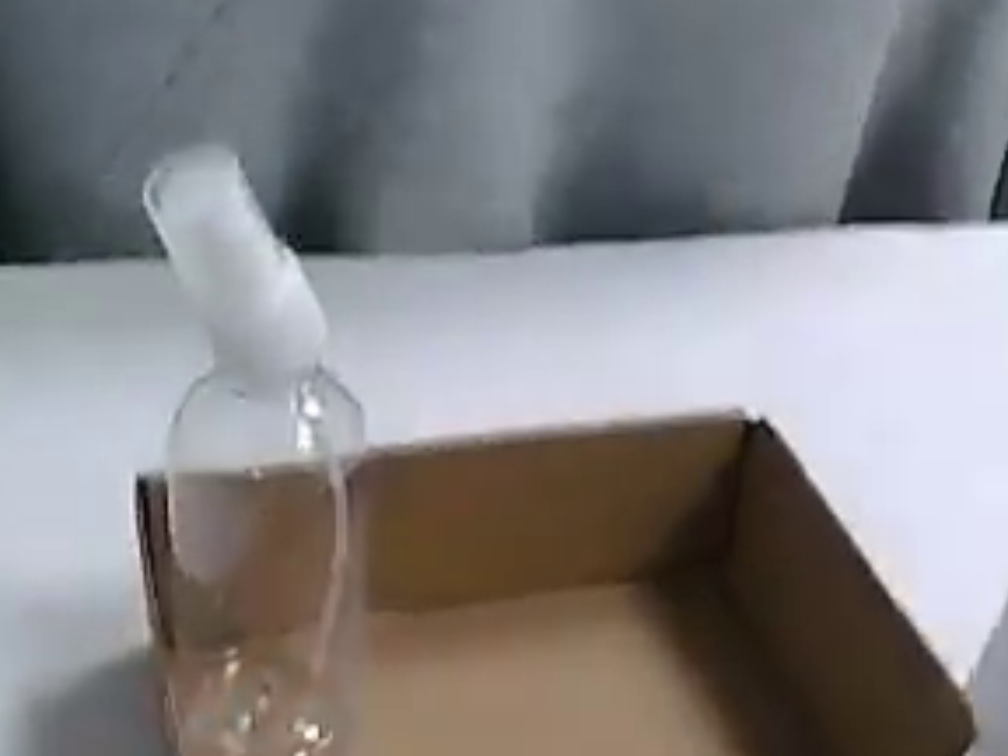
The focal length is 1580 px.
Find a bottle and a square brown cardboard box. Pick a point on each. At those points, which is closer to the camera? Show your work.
Bottle: at (271, 439), depth ~ 31.2 cm
Square brown cardboard box: at (652, 701), depth ~ 40.5 cm
Depths: 31.2 < 40.5
Closer: bottle
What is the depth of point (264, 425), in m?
0.310
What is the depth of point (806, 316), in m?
0.576
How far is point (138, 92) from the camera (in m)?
0.506
